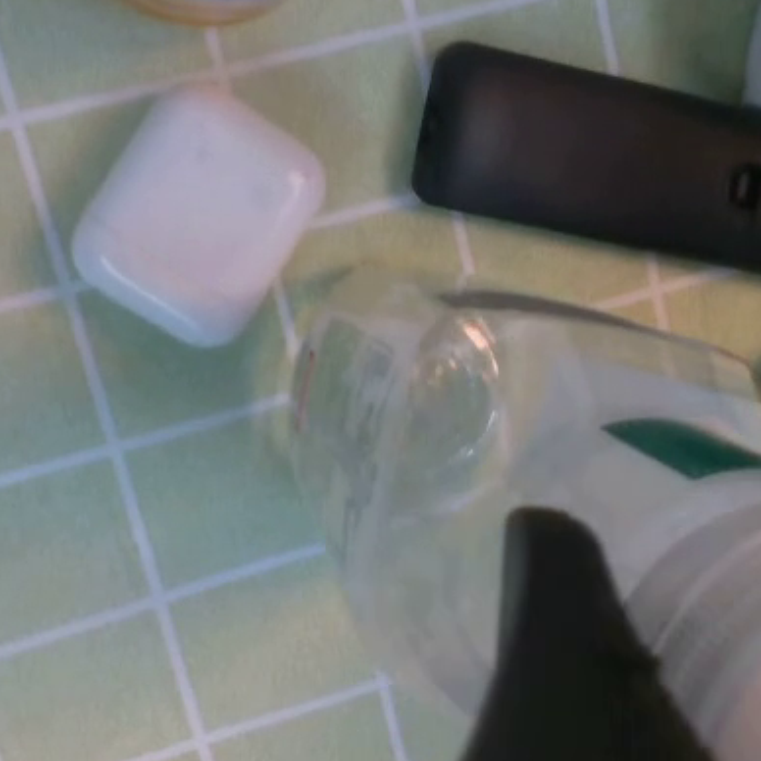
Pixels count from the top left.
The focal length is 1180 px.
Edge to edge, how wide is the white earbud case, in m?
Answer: 0.043
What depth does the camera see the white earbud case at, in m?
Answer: 0.261
